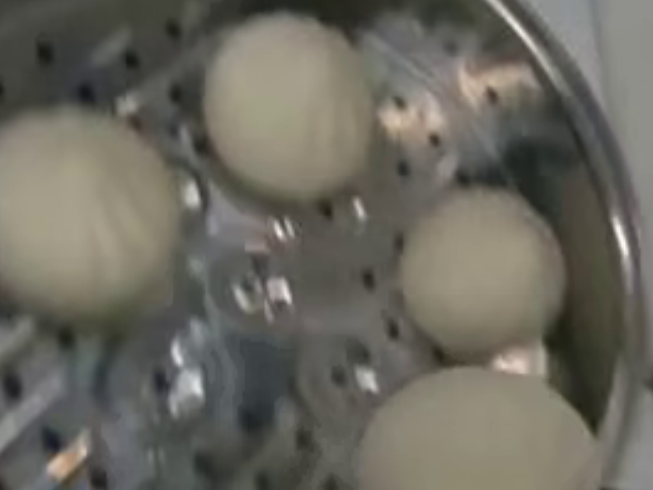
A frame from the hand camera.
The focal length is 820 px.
3D dist the surface at x=345, y=85 to the surface at x=317, y=181	41 millimeters
real distance the surface at x=528, y=73 to the surface at x=641, y=147	283 millimeters
distance camera to the surface at x=528, y=73	353 millimeters
